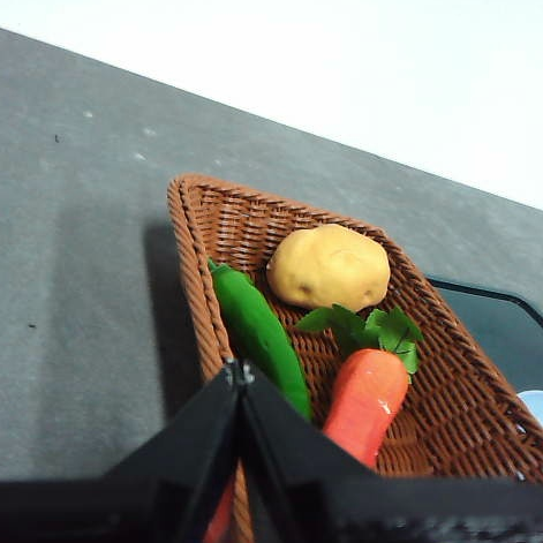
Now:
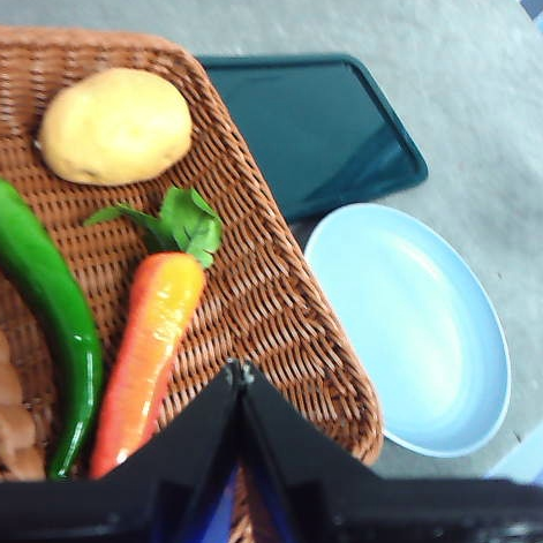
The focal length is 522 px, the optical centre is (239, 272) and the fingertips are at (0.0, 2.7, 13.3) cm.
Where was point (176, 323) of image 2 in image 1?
[383, 402]
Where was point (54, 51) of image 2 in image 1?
[288, 213]
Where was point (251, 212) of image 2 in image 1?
[449, 346]
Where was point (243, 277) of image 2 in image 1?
[443, 406]
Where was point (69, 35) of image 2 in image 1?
[300, 206]
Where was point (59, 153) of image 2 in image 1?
[286, 268]
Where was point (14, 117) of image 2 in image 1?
[247, 256]
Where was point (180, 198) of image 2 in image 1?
[382, 318]
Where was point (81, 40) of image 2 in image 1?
[307, 211]
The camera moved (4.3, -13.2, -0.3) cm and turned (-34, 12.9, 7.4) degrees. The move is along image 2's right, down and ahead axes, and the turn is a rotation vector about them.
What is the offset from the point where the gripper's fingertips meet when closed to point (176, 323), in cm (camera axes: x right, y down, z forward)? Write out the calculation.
Same point in image 1: (383, 402)
Lens distortion: small
Corrected for the turn = (383, 402) rotated by (34, -12.9, -7.4) degrees = (257, 70)
Disparity in y = 70 − 323 = -253 px
Pixels from centre = 70 − 272 = -202 px
Depth = (focal length × move down − pixels from centre × move ahead) ÷ disparity = (522 × (-13.2) − (-202) × (-0.3)) ÷ (-253) = (-6890.4 − 60.6) ÷ (-253) = -6951 ÷ (-253) = 27.5 cm
Right of the camera = (x − centre x) × depth ÷ focal length = (176 − 239) × 27.5 ÷ 522 = -3.3 cm
Down from the camera = (y − centre y) × depth ÷ focal length = (323 − 272) × 27.5 ÷ 522 = 2.7 cm
From the fingertips = (right, down, depth) − fingertips = (-3.3, 2.7, 27.5) − (0.0, 2.7, 13.3) = (-3.3, 0.0, 14.2) cm
Between the fingers? no
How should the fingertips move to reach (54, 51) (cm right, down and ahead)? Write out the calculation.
Same point in image 1: (288, 213)
Lens distortion: small
Corrected for the turn = (288, 213) rotated by (34, -12.9, -7.4) degrees = (127, -175)
Disparity in y = -175 − 51 = -226 px
Pixels from centre = -175 − 272 = -447 px
Depth = (focal length × move down − pixels from centre × move ahead) ÷ disparity = (522 × (-13.2) − (-447) × (-0.3)) ÷ (-226) = (-6890.4 − 134.1) ÷ (-226) = -7024.5 ÷ (-226) = 31.1 cm
Right of the camera = (x − centre x) × depth ÷ focal length = (54 − 239) × 31.1 ÷ 522 = -11.0 cm
Down from the camera = (y − centre y) × depth ÷ focal length = (51 − 272) × 31.1 ÷ 522 = -13.2 cm
From the fingertips = (right, down, depth) − fingertips = (-11.0, -13.2, 31.1) − (0.0, 2.7, 13.3) = (-11.0, -15.9, 17.8) cm
Between the fingers? no
